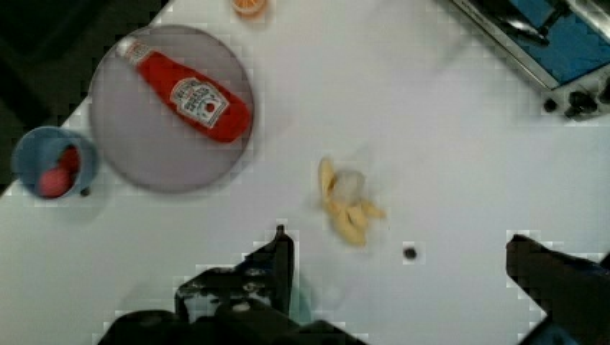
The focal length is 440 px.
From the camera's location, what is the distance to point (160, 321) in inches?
3.68

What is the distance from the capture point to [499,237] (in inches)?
23.26

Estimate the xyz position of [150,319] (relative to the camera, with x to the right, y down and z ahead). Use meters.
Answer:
(-0.034, 0.032, 0.094)

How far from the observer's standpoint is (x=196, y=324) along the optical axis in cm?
10.2

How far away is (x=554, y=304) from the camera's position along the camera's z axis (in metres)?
0.141

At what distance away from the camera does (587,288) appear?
0.126m

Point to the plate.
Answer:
(135,154)

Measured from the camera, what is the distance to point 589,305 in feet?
0.411

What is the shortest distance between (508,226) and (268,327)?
22.50 inches

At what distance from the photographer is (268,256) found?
0.431 ft

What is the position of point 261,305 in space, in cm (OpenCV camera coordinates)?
(-1.2, 3.2, 10.2)

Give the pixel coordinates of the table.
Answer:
(466, 166)

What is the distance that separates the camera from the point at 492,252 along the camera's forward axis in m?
0.589

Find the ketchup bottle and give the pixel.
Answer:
(189, 92)
